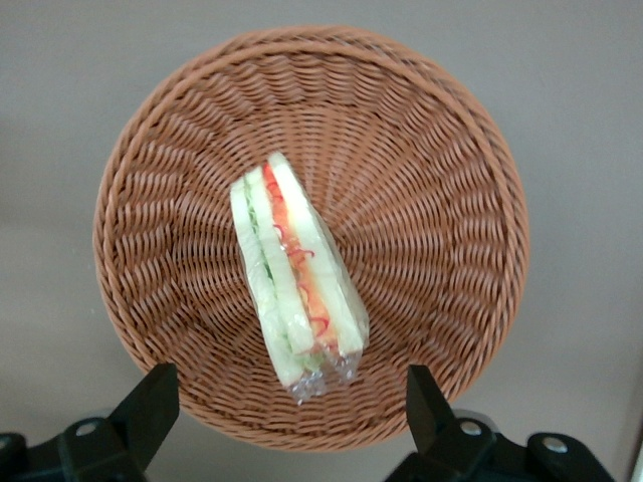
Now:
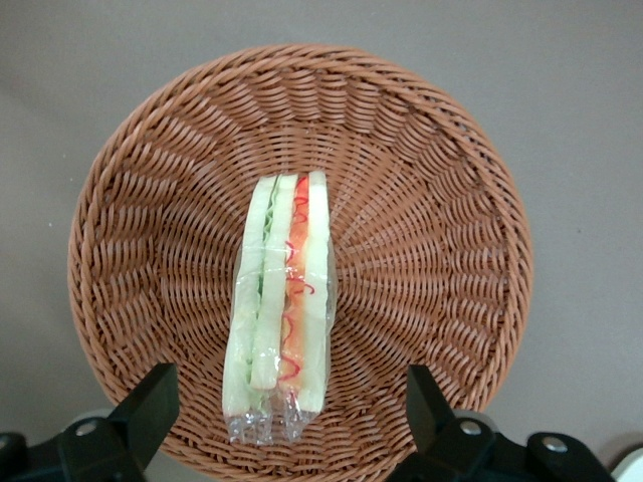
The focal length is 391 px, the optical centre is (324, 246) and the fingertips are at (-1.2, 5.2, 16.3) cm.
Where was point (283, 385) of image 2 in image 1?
[319, 341]
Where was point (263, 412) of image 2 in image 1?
[317, 371]
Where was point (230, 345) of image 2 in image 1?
[264, 329]
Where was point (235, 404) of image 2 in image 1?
[289, 374]
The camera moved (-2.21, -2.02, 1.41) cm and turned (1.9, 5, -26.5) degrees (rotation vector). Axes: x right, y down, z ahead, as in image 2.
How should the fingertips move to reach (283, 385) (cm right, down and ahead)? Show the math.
Match in image 1: (319, 341)
Lens distortion: small
Corrected for the turn = (319, 341) rotated by (-1.9, -5, 26.5) degrees = (240, 335)
Shift in y = 335 - 385 = -50 px
Pixels from centre = 335 - 246 = 89 px
Depth = (focal length * move down - pixels from centre * move ahead) / shift = (391 * (-2.02) - 89 * 1.41) / (-50) = (-789.82 - 125.49) / (-50) = -915.31 / (-50) = 18.3 cm
Right of the camera = (x - centre x) * depth / focal length = (283 - 324) * 18.3 / 391 = -1.9 cm
Down from the camera = (y - centre y) * depth / focal length = (385 - 246) * 18.3 / 391 = 6.5 cm
From the fingertips = (right, down, depth) - fingertips = (-1.9, 6.5, 18.3) - (-1.2, 5.2, 16.3) = (-0.7, 1.3, 2.0) cm
If I closed now, would that point be between the fingertips? no
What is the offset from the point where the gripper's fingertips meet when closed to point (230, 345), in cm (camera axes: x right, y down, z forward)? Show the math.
Match in image 1: (264, 329)
Lens distortion: small
Corrected for the turn = (264, 329) rotated by (-1.9, -5, 26.5) degrees = (194, 300)
Shift in y = 300 - 345 = -45 px
Pixels from centre = 300 - 246 = 54 px
Depth = (focal length * move down - pixels from centre * move ahead) / shift = (391 * (-2.02) - 54 * 1.41) / (-45) = (-789.82 - 76.14) / (-45) = -865.96 / (-45) = 19.2 cm
Right of the camera = (x - centre x) * depth / focal length = (230 - 324) * 19.2 / 391 = -4.6 cm
Down from the camera = (y - centre y) * depth / focal length = (345 - 246) * 19.2 / 391 = 4.9 cm
From the fingertips = (right, down, depth) - fingertips = (-4.6, 4.9, 19.2) - (-1.2, 5.2, 16.3) = (-3.4, -0.3, 2.9) cm
If I closed now, would that point be between the fingertips? no
